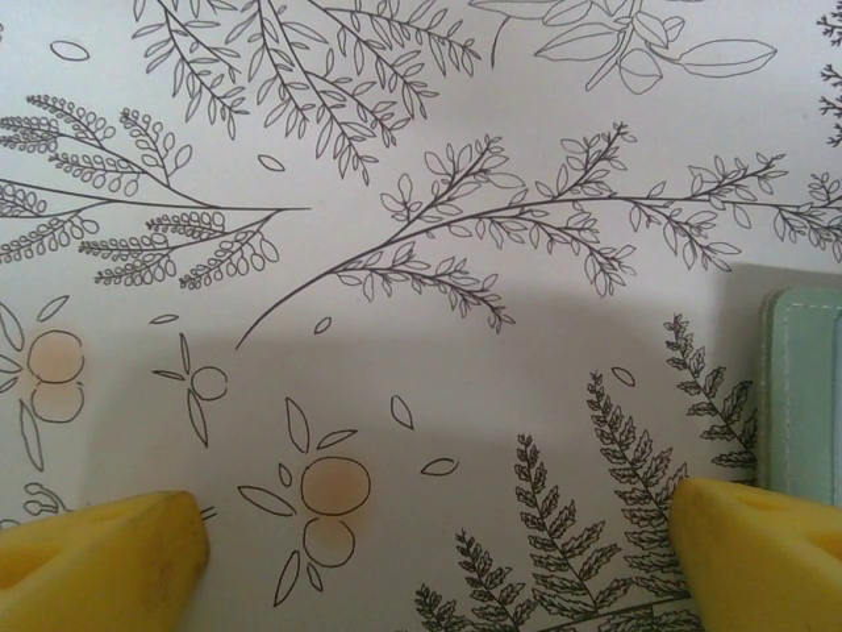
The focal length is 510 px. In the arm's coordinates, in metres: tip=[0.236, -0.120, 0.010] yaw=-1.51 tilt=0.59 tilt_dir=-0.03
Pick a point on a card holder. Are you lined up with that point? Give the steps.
Card holder: at (801, 395)
Spot straight below the gripper: (435, 503)
Gap right in the picture ≈ 0.065 m
Gap up in the picture ≈ 0.019 m
Picture right, in the arm's axes = (cos(yaw), sin(yaw)) = (cos(-1.51), sin(-1.51)) = (0.061, -0.998)
Picture up, in the arm's axes = (-sin(yaw), cos(yaw)) = (0.998, 0.061)
Move = gap right × picture right + gap up × picture up = 0.065 × (0.061, -0.998) + 0.019 × (0.998, 0.061) = (0.023, -0.064) m
New position = tip + move = (0.236, -0.120) + (0.023, -0.064) = (0.259, -0.184) m
Distance to move = √(0.023² + (-0.064)²) = 0.068 m
Lined up (within 0.02 m)? 0.068 ≥ 0.02, so no
